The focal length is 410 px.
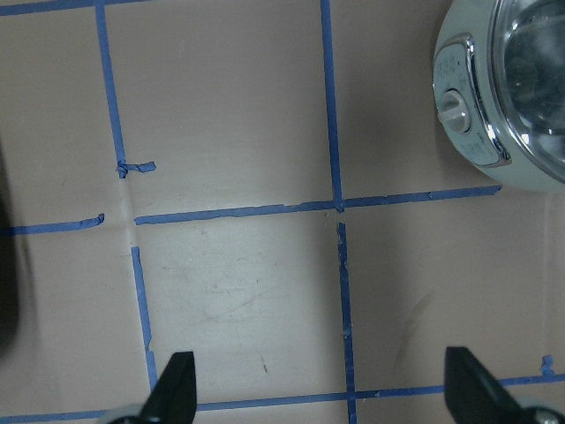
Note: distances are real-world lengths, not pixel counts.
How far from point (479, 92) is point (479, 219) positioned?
188mm

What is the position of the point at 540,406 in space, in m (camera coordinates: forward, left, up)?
(0.503, -0.316, -0.243)

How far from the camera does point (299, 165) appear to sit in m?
0.46

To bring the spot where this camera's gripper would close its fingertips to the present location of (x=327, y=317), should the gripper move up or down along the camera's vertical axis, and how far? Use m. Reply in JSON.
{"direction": "down", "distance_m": 0.068}

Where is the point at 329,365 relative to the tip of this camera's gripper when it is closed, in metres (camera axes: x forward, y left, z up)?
(0.335, -0.041, -0.128)

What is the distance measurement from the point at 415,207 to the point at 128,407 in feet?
1.38

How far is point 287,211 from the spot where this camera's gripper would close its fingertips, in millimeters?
311

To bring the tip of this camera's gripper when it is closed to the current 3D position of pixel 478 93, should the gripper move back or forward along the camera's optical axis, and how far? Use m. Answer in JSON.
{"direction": "forward", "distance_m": 0.166}

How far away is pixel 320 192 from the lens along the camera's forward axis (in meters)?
0.46

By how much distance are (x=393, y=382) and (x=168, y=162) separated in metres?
0.38

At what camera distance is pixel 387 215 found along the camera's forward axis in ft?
1.53

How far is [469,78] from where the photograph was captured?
330 millimetres

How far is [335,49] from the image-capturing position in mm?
438

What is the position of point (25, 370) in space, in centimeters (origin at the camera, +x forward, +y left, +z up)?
(49.8, 32.0, -19.5)

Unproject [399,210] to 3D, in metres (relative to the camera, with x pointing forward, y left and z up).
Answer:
(0.466, -0.129, 0.001)

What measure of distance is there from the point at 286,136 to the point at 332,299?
196 mm

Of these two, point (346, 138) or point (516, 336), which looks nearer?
point (346, 138)

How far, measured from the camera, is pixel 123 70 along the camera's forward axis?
0.44m

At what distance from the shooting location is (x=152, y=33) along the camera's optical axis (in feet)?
1.43

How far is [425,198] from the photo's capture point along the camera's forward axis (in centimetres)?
46.3

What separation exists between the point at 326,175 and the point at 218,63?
0.17 m

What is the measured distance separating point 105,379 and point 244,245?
0.795ft

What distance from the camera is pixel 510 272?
47.7 cm

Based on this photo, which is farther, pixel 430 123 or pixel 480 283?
pixel 480 283
